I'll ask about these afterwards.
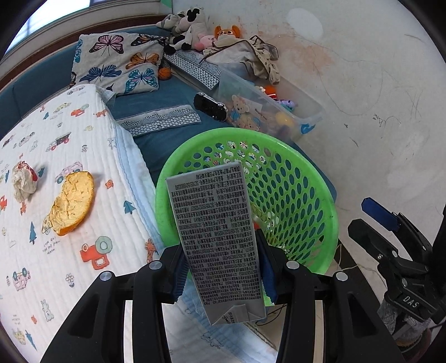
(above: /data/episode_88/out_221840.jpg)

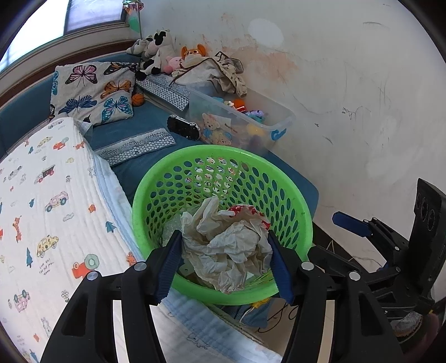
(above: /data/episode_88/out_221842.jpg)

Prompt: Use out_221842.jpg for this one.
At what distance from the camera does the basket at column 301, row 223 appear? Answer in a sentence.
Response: It's about 25.7 centimeters away.

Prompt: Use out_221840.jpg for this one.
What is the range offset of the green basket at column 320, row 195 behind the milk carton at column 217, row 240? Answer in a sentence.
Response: I'd say 17.6 centimeters.

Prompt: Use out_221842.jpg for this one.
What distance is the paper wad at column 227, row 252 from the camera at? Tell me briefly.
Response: Close to 9.5 centimeters.

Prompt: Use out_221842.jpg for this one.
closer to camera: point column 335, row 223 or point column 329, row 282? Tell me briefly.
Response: Should be point column 329, row 282.

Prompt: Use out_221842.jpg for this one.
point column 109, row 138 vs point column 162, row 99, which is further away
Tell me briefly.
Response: Point column 162, row 99.

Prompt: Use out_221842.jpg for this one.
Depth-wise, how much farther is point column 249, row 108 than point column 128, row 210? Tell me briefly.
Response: Around 61.8 centimeters, I think.

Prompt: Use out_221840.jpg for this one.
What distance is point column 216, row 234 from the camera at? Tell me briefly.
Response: Roughly 8.9 centimeters from the viewpoint.

